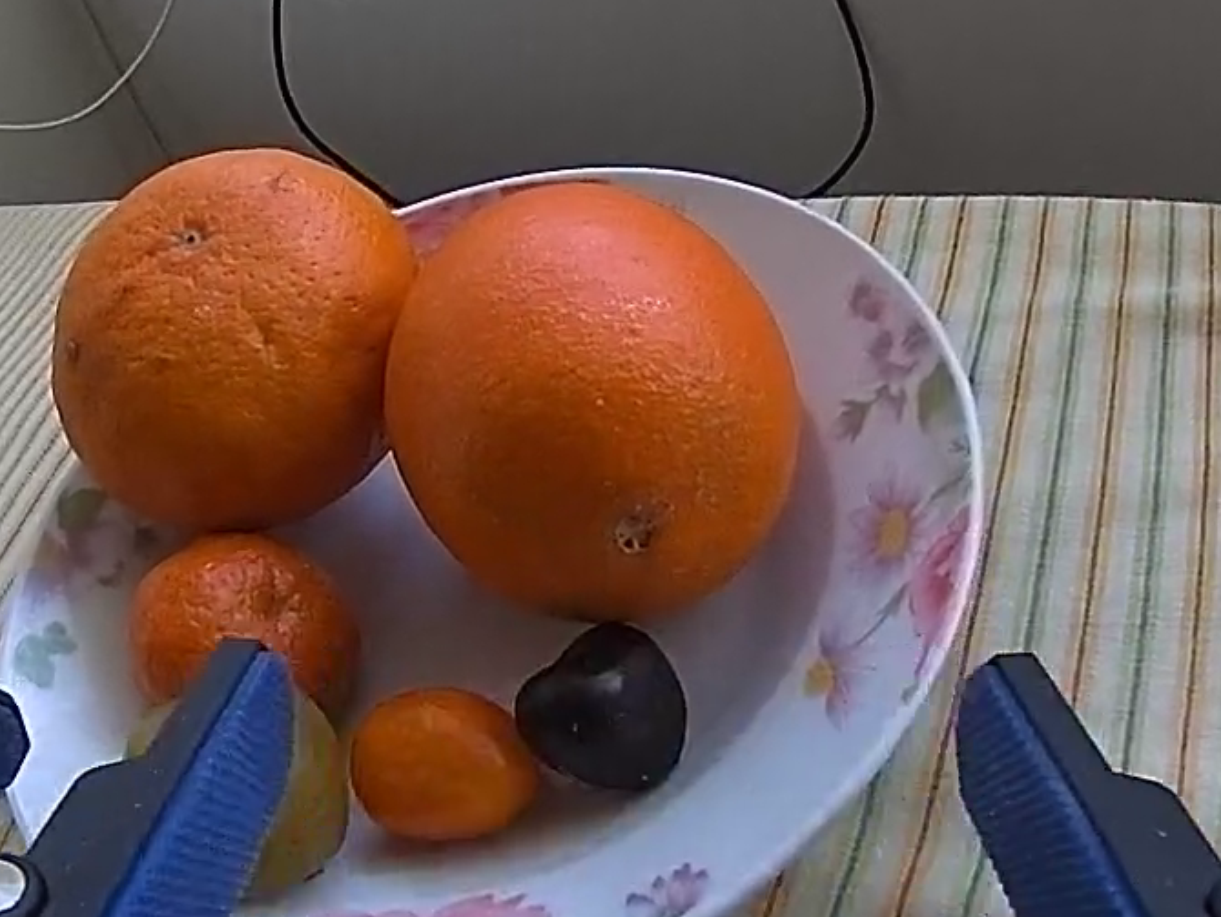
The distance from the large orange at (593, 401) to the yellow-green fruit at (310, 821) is 7.0 centimeters.
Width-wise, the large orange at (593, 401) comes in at 6.4 centimeters.
